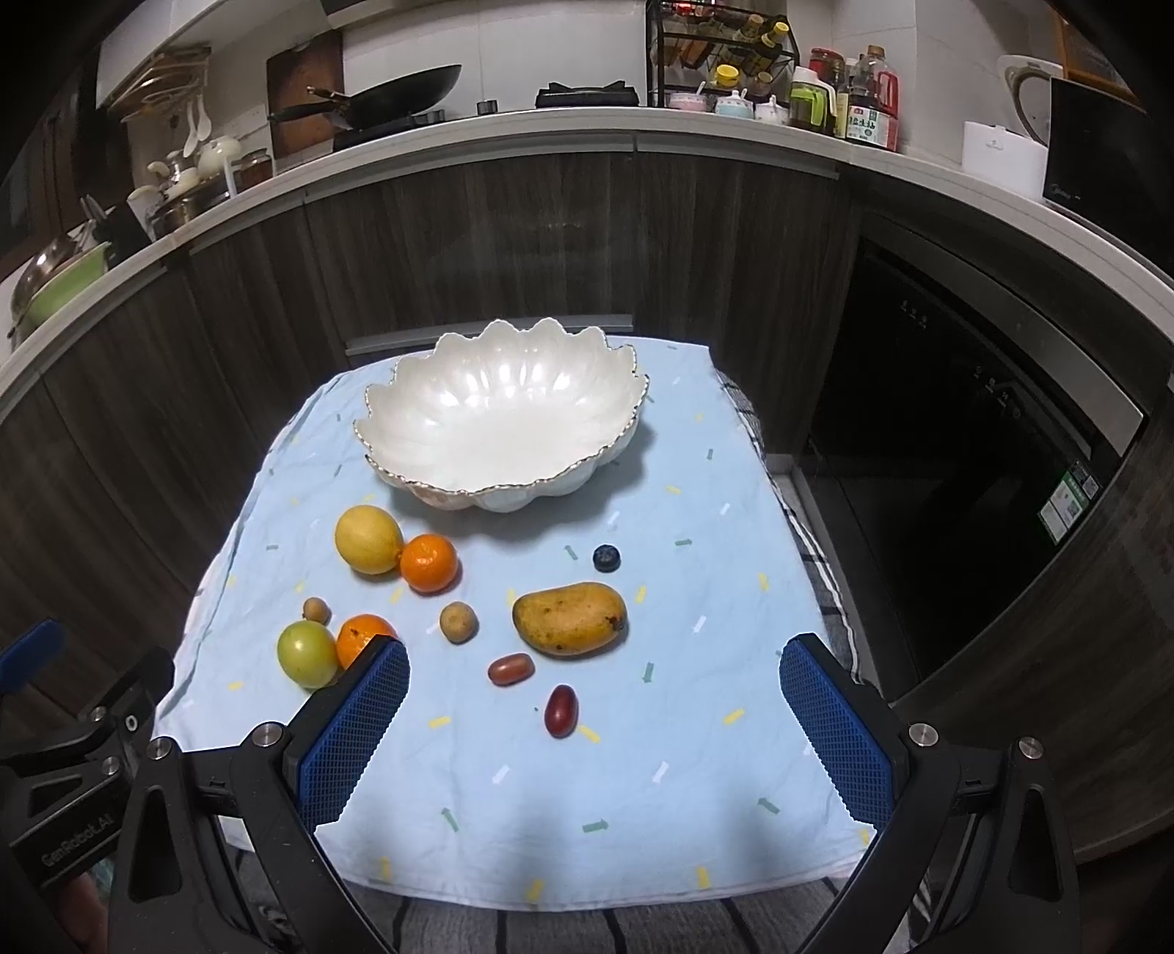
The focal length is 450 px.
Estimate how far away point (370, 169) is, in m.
0.530
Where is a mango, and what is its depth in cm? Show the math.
Position in the image: (580, 617)
Edge pixels: (518, 631), (626, 609)
Span in pixels = sqrt((626 - 518)^2 + (631 - 609)^2) = 110 px
True span: about 7.2 cm
Distance = focal length * true span / span in pixels = 450 * 7.2 / 110 = 29.5 cm
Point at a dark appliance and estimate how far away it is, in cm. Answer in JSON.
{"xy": [968, 435], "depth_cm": 43.4}
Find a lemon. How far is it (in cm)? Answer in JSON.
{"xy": [368, 538], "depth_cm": 31.7}
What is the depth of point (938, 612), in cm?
51.8
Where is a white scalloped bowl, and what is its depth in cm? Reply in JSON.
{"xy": [499, 419], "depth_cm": 47.6}
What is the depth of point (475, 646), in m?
0.303
